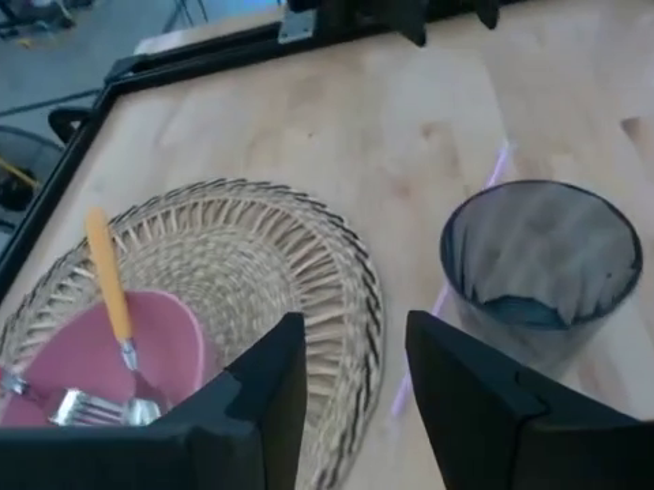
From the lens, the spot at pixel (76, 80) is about 292.2 centimeters away.
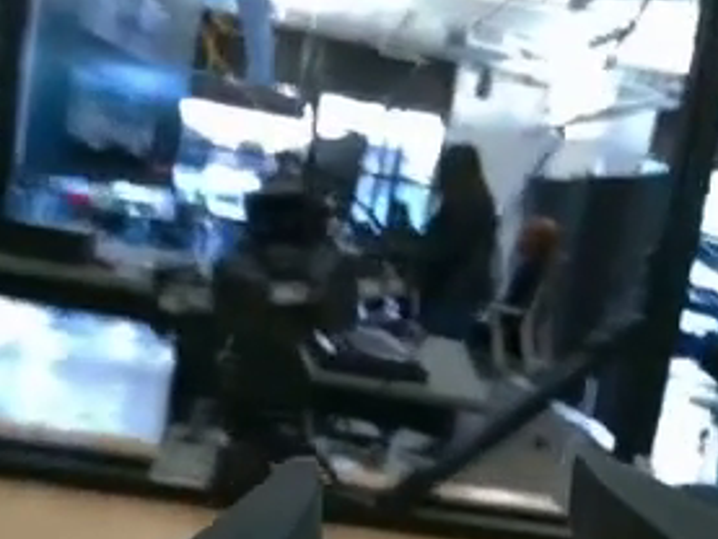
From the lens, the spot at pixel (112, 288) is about 115.4 centimeters away.
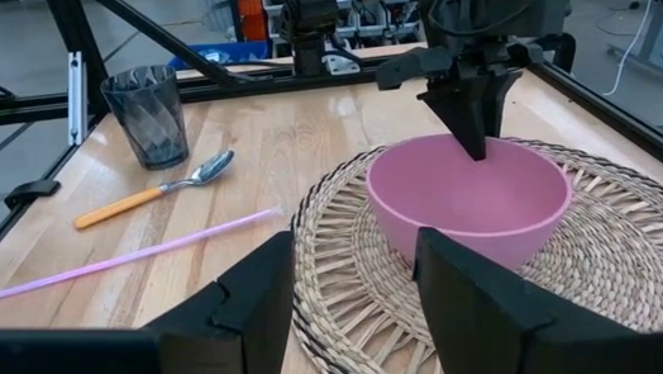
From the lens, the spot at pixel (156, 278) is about 36.9 centimeters away.
